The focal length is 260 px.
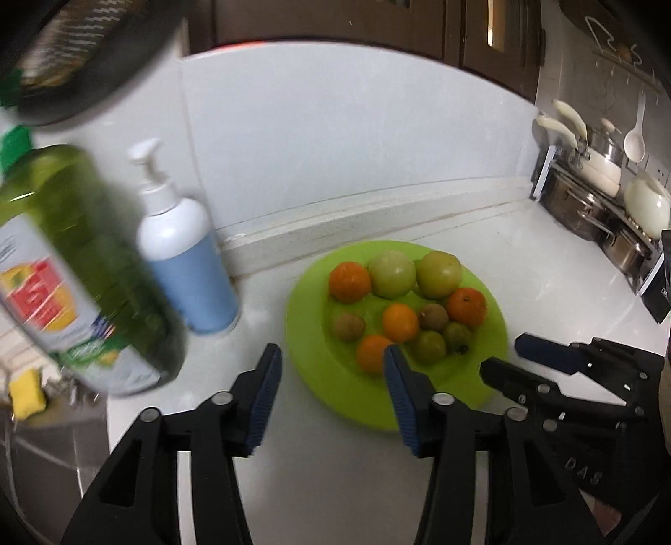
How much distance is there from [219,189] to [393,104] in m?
0.22

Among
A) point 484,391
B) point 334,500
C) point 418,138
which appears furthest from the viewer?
point 418,138

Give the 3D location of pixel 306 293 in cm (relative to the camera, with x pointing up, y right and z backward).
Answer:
(-0.9, -2.5, -25.5)

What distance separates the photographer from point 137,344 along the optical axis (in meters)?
0.15

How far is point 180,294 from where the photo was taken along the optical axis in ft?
0.58

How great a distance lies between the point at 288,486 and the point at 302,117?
32.5 cm

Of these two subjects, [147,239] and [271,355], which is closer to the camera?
[271,355]

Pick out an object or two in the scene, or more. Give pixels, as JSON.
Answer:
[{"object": "yellow sponge", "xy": [26, 394]}]

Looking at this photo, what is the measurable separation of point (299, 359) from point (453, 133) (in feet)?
1.21

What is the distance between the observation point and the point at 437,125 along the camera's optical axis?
0.937 feet

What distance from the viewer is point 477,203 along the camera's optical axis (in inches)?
16.40

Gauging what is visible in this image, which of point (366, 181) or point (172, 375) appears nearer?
point (172, 375)

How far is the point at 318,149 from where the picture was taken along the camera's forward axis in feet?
0.82

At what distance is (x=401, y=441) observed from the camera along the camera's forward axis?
6.73 inches

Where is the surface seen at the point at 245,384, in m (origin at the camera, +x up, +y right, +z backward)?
(-0.038, -0.033, -0.088)

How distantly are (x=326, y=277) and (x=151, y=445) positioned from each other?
0.771 feet

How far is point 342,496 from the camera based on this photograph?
141mm

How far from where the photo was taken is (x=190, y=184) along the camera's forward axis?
212 mm
